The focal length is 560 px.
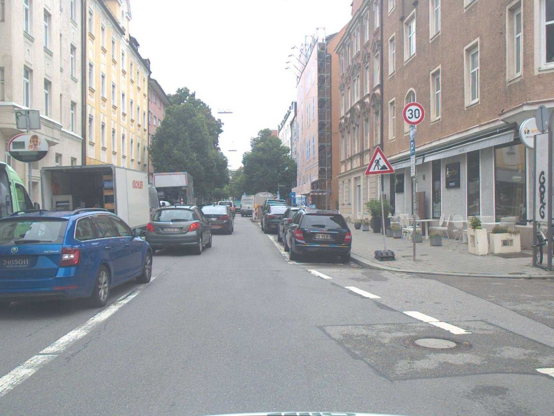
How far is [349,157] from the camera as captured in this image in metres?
42.2

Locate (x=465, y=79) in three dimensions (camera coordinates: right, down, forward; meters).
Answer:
(6.94, -4.50, 20.49)

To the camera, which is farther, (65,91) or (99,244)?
(65,91)

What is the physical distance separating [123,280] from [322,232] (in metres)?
7.07

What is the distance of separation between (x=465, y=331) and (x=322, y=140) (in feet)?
172

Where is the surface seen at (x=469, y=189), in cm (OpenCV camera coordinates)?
(700, -64, 2025)

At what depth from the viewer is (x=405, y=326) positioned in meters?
6.98

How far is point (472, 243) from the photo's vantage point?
1589 centimetres

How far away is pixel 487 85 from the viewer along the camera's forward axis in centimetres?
1863

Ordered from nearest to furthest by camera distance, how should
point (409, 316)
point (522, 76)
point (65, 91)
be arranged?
point (409, 316)
point (522, 76)
point (65, 91)

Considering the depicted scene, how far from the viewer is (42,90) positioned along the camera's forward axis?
97.1 ft

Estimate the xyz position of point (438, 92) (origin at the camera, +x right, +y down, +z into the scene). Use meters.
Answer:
(6.94, -4.71, 23.87)

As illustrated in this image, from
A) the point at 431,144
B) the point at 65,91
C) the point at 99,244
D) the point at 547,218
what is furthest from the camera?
the point at 65,91

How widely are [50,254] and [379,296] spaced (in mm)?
5204

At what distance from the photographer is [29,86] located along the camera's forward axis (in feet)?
93.3

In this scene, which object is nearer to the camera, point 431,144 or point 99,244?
point 99,244

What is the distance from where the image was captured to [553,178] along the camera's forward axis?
14794mm

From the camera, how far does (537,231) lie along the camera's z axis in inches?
510

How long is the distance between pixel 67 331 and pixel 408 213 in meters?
21.1

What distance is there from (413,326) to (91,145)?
3803 centimetres

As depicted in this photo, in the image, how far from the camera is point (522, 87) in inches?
606

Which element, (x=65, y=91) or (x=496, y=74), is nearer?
(x=496, y=74)

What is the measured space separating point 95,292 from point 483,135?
1486 cm
